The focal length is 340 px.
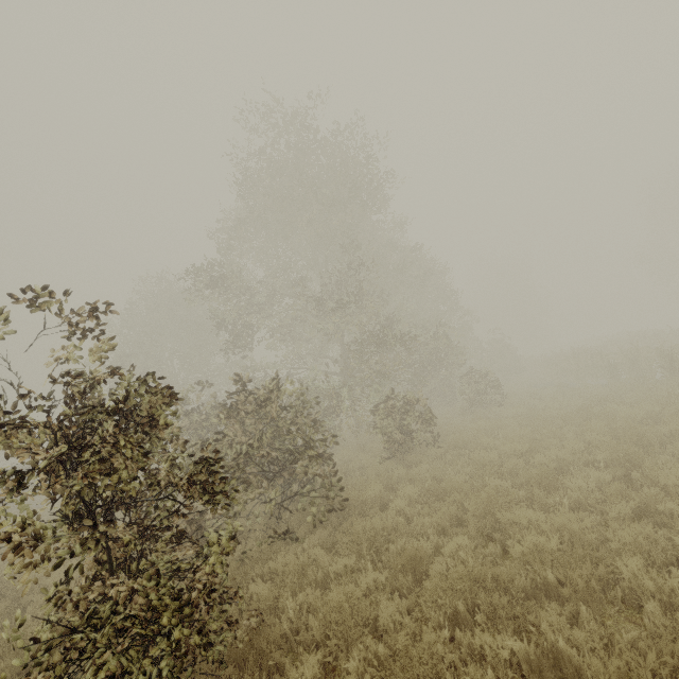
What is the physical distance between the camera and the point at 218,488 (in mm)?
3006

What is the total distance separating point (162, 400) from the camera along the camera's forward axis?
9.87 ft

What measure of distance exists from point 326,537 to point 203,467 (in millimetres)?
5138

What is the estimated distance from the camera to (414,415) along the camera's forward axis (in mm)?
11242

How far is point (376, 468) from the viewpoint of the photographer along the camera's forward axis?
10141 mm

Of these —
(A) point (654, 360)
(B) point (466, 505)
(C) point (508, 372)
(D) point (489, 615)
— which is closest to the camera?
(D) point (489, 615)

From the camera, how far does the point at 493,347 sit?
2881 centimetres

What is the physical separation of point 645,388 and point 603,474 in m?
8.50

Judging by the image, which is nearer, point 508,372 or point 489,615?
point 489,615

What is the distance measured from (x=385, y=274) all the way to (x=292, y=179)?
7700 millimetres

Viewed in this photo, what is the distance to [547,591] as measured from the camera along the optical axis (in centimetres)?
427

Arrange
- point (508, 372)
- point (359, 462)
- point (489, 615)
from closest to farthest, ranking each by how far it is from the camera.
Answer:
point (489, 615)
point (359, 462)
point (508, 372)

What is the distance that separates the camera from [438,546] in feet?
19.2

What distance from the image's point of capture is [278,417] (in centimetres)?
789

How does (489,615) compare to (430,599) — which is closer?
(489,615)

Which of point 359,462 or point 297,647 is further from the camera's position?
point 359,462

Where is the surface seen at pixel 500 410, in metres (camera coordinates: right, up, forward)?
(7.38, -3.24, 15.59)

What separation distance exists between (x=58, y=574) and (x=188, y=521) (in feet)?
13.3

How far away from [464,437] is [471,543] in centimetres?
648

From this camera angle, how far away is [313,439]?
7.57 metres

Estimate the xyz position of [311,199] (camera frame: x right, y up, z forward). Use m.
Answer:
(-1.46, 7.23, 17.59)

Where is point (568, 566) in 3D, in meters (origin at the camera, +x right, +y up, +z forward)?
(2.64, -2.61, 3.92)
